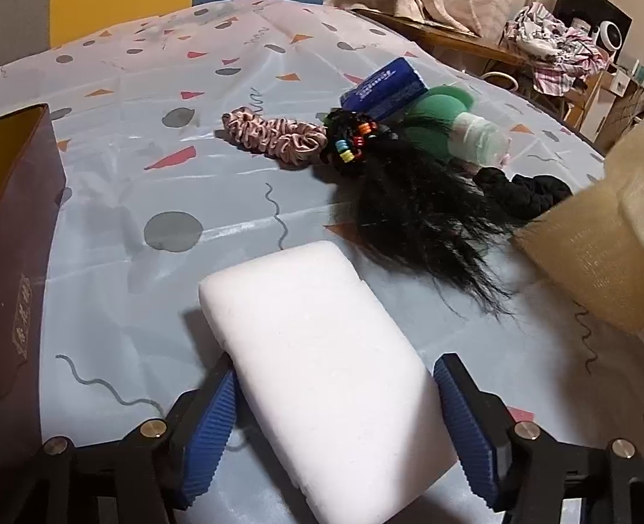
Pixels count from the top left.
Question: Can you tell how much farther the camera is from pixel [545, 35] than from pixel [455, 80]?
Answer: 0.719 m

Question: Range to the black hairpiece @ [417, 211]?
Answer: 0.171 m

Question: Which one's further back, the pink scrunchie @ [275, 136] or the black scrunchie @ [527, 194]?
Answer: the pink scrunchie

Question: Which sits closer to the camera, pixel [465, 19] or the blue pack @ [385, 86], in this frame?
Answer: the blue pack @ [385, 86]

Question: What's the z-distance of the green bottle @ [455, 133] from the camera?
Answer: 0.229 m

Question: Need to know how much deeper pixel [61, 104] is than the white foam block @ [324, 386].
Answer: 0.173 m

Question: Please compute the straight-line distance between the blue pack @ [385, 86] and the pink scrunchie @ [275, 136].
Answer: 0.103 m

